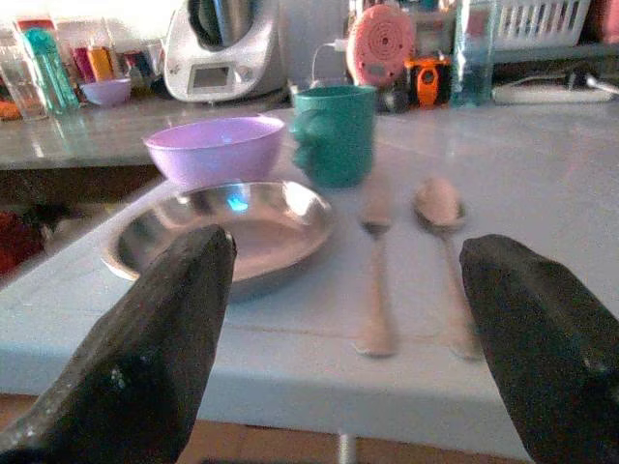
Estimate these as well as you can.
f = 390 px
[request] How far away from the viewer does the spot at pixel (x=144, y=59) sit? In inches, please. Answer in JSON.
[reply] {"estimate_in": 46.4}
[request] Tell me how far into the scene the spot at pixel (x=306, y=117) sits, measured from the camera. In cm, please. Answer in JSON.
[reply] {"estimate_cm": 36.5}
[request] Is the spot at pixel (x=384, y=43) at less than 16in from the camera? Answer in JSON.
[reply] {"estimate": false}
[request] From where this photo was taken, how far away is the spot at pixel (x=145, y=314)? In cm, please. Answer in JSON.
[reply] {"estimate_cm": 6.3}
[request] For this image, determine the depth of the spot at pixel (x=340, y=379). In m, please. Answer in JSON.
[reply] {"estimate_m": 0.184}
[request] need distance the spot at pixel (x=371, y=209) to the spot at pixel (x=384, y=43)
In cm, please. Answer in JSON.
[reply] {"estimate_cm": 53.4}
